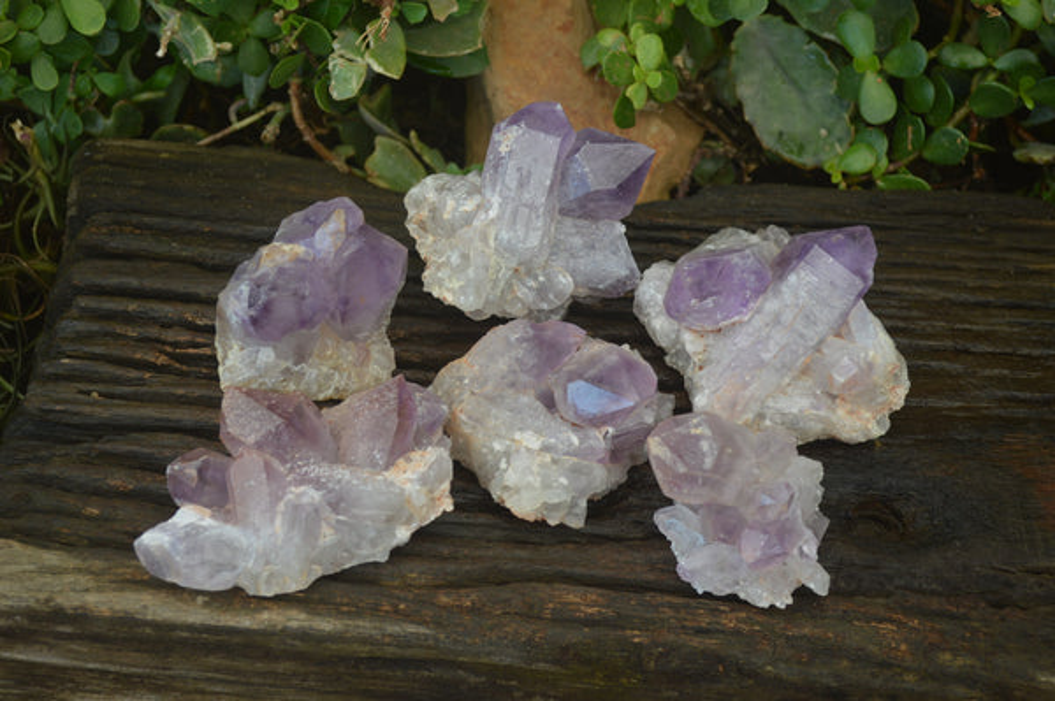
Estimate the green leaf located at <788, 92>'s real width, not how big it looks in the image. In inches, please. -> Approximately 1.7 in.
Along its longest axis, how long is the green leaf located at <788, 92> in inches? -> Approximately 2.6 in.
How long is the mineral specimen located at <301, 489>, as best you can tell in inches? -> Approximately 4.4 in.
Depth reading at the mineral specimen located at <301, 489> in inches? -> Approximately 24.4 in.
